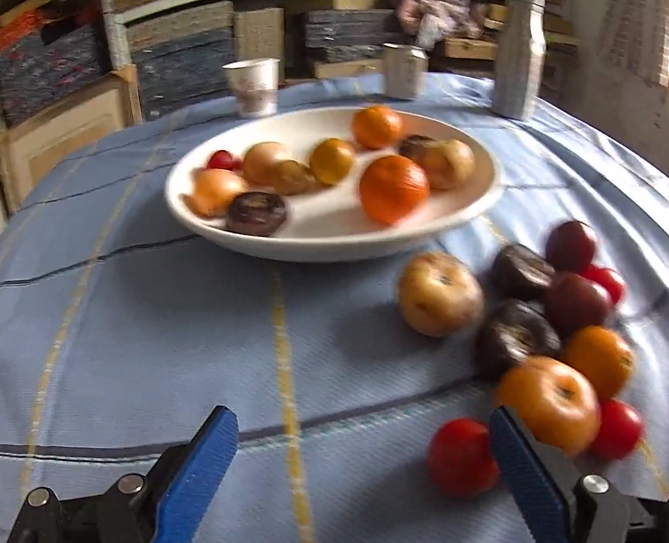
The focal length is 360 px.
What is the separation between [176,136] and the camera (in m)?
0.457

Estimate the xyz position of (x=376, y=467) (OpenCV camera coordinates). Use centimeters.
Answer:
(1.6, 7.7, 12.6)

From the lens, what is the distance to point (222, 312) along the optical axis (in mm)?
196

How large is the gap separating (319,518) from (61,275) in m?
0.275

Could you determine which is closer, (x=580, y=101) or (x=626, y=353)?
(x=626, y=353)

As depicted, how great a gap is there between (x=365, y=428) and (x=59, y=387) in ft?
0.588

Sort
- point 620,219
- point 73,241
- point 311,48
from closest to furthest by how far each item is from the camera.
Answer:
point 620,219, point 73,241, point 311,48

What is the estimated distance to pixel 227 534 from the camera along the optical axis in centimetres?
10.7

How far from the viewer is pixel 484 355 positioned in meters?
0.152

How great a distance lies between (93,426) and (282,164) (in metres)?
0.215

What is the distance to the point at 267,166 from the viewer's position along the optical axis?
271 mm

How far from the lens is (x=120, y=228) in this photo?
28.0cm

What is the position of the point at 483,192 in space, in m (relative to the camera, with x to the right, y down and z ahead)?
(0.101, -0.057, 0.229)

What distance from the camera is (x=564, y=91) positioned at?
134.9 cm

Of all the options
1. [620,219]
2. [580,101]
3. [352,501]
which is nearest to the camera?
[352,501]

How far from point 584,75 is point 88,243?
1881 millimetres

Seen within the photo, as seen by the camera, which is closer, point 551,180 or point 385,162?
point 385,162

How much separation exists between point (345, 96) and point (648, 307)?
0.512 m

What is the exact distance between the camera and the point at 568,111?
4.488 ft

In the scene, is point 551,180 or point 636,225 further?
point 551,180

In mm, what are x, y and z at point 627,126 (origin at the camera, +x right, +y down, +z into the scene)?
(1231, -690, 1078)

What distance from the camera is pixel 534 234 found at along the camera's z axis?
0.238 meters

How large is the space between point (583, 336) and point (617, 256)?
14.2 cm
